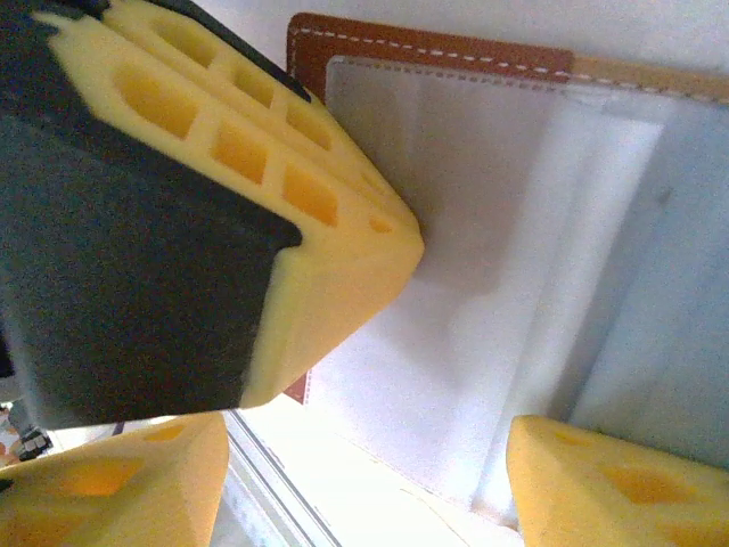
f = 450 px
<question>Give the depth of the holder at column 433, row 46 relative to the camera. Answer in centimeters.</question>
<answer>approximately 8.1 cm</answer>
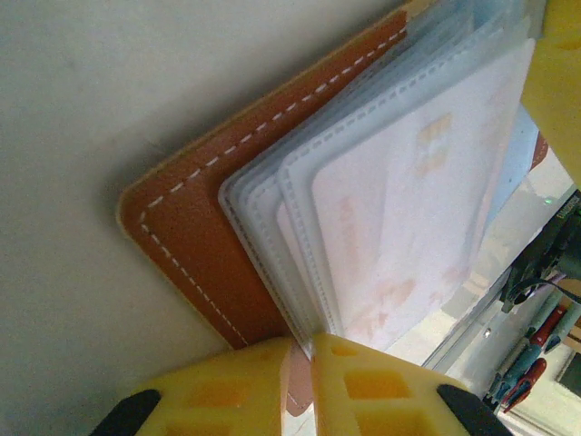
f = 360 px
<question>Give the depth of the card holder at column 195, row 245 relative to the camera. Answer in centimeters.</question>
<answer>approximately 6.0 cm</answer>
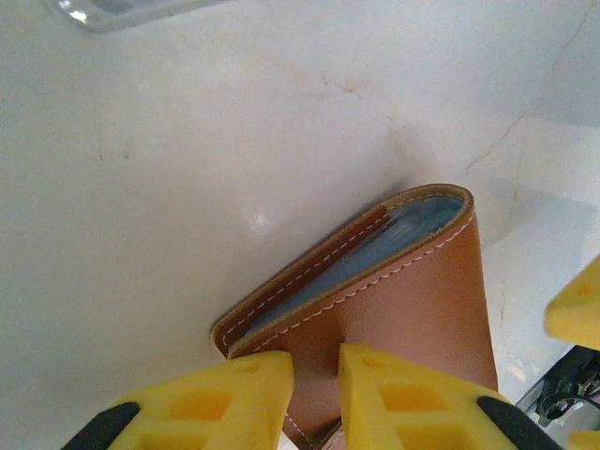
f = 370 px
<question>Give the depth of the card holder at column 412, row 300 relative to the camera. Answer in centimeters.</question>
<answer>approximately 9.3 cm</answer>
